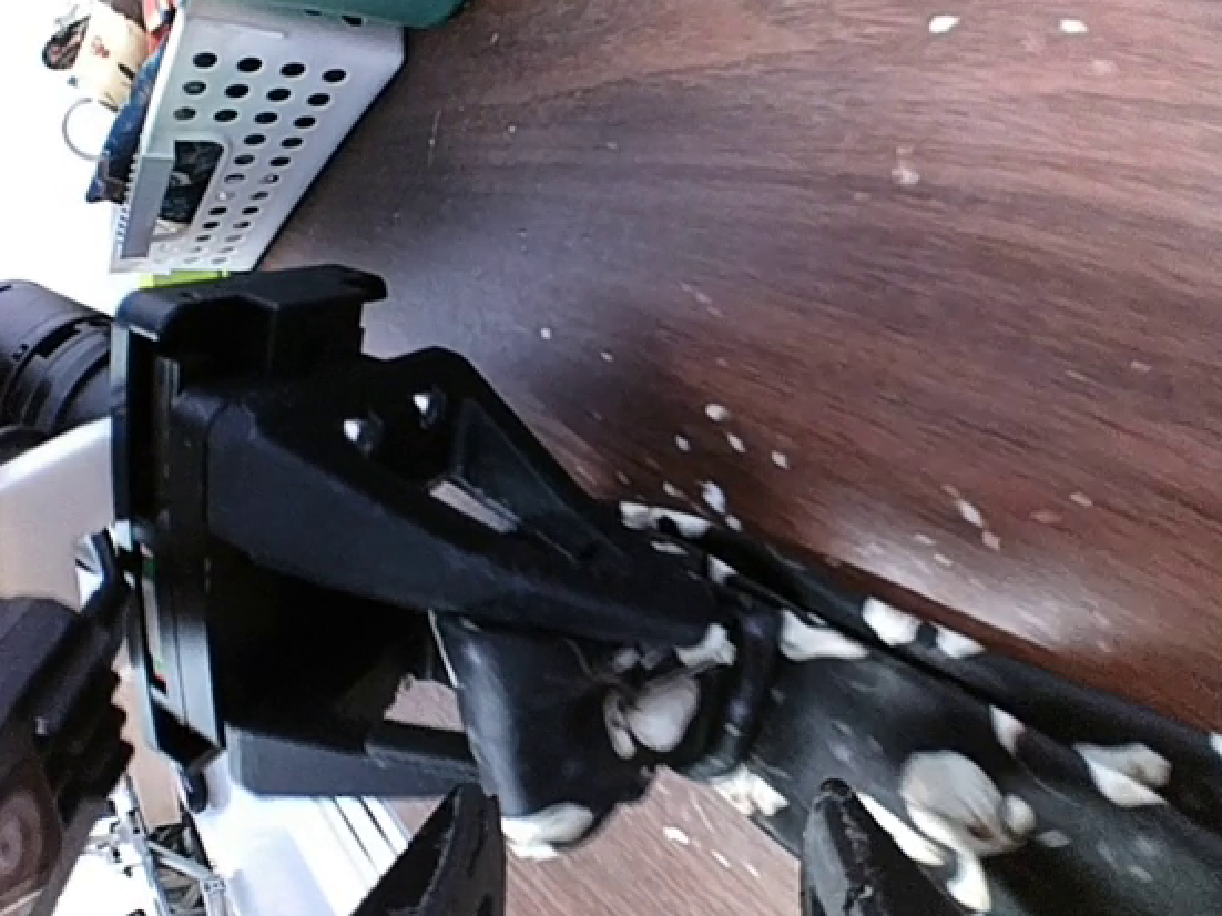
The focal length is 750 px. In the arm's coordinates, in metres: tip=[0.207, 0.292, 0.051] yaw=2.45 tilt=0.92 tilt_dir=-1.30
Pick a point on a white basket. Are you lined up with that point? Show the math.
White basket: at (267, 83)
Going straight down, the gripper lands at: (802, 749)
Offset right in the picture ≈ -0.166 m
Offset up in the picture ≈ 0.177 m
Picture right, in the arm's axes = (cos(yaw), sin(yaw)) = (cos(2.45), sin(2.45)) = (-0.770, 0.638)
Picture up, in the arm's axes = (-sin(yaw), cos(yaw)) = (-0.638, -0.770)
Move = offset right · picture right + offset up · picture up = -0.166 · (-0.770, 0.638) + 0.177 · (-0.638, -0.770) = (0.015, -0.242) m
Goal = tip + move = (0.207, 0.292) + (0.015, -0.242) = (0.222, 0.050) m
Length of the move = √(0.015² + (-0.242)²) = 0.242 m
Lined up (within 0.02 m)? 0.242 ≥ 0.02, so no
